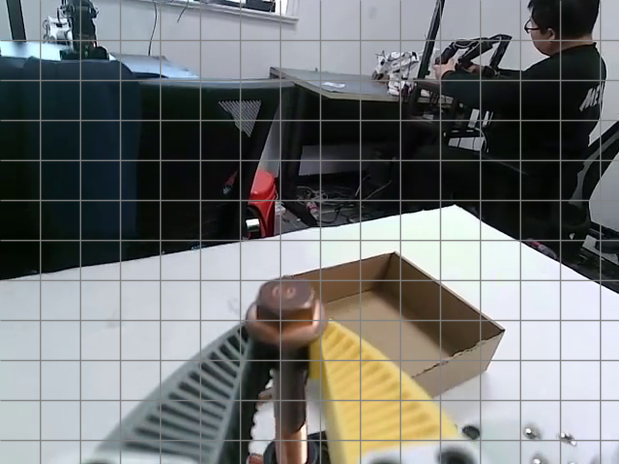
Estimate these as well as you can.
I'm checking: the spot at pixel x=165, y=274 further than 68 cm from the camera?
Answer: no
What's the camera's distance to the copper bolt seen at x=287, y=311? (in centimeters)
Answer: 11.0
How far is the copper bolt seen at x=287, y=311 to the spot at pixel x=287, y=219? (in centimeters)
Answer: 260.4
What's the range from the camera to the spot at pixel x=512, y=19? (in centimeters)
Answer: 257.1
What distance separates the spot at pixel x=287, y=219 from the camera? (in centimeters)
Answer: 270.9
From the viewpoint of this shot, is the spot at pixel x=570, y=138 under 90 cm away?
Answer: no
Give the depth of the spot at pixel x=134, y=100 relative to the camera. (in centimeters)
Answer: 50.0
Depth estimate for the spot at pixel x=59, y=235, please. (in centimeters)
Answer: 50.5
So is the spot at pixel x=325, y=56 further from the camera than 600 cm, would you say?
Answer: no
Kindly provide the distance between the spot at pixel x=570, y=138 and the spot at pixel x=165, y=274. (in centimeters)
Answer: 162.3
